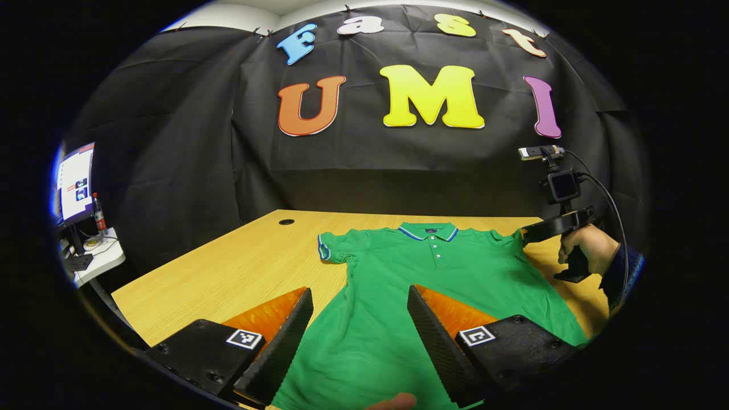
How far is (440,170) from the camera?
51.9 cm

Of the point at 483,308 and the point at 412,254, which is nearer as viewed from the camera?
the point at 483,308

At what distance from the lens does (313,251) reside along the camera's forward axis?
1.247 ft

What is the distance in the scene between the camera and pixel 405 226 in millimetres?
471

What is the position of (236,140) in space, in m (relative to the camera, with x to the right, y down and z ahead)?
(-0.560, -0.340, 0.613)

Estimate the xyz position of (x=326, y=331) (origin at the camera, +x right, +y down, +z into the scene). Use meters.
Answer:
(-0.044, 0.169, 0.170)

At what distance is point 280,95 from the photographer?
0.564 meters

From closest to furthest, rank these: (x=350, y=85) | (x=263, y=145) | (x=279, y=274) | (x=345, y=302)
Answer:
(x=345, y=302) → (x=279, y=274) → (x=350, y=85) → (x=263, y=145)

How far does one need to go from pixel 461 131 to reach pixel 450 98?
13.2 centimetres

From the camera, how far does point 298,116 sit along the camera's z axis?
57.7 centimetres

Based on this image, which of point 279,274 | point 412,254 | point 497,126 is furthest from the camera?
point 497,126

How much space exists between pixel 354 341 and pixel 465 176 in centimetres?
56.3

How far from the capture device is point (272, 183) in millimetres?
662

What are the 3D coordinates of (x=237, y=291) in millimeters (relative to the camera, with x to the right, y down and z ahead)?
(-216, 161, 227)

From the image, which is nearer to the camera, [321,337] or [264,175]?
[321,337]

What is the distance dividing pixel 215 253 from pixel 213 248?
1.31 inches

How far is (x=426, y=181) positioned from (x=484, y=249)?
0.977ft

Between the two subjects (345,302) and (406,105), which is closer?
(345,302)

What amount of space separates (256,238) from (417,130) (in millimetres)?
592

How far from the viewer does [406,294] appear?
239mm

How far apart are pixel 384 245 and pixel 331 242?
0.118 m

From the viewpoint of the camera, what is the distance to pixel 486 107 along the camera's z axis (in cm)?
40.3

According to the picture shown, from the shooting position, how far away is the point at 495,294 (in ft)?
0.665
